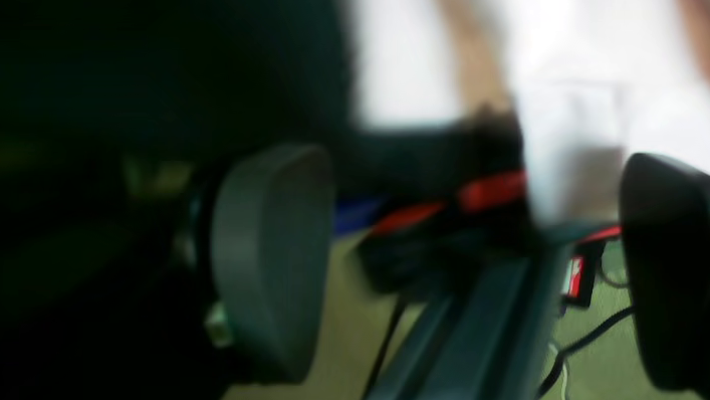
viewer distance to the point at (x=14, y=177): 28.6 cm
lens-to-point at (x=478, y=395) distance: 20.6 cm
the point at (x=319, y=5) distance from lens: 18.9 cm
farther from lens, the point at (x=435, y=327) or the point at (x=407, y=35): The point at (x=435, y=327)
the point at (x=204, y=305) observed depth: 8.2 cm
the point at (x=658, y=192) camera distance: 8.2 cm
